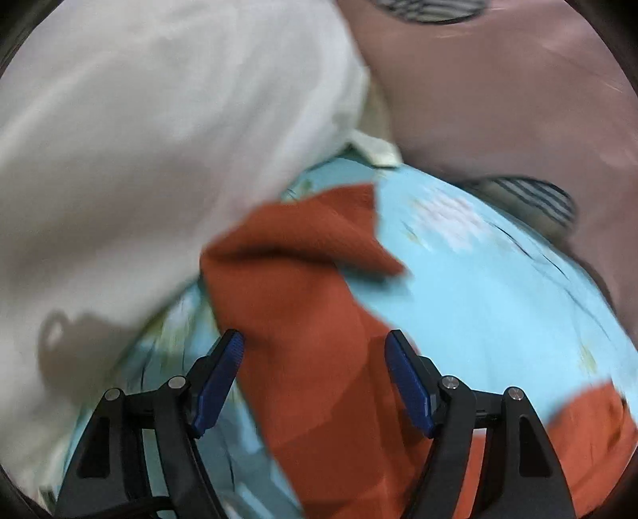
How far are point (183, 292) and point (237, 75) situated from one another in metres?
0.118

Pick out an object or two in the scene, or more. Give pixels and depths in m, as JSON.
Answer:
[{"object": "cream pillow", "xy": [139, 160], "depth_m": 0.058}]

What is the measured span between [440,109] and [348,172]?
0.106 meters

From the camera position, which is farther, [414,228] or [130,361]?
[414,228]

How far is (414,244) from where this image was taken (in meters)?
0.171

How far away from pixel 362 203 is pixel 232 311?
4.49 inches

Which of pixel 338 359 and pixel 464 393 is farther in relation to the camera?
pixel 338 359

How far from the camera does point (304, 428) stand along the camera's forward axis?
0.338 feet

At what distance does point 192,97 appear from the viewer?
6.4 centimetres

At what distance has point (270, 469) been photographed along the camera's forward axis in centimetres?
9.7

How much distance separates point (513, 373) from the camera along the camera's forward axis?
0.404ft

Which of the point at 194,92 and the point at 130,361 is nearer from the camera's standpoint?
the point at 194,92

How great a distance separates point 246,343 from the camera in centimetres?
12.2

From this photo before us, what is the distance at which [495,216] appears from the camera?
18.8 centimetres

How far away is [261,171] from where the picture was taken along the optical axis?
12.4 cm

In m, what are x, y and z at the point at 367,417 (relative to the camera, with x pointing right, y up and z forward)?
(0.026, -0.074, 0.104)

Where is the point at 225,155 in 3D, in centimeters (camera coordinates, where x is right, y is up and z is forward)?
(-3.9, 4.9, 9.4)

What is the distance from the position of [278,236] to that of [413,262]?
0.315 feet
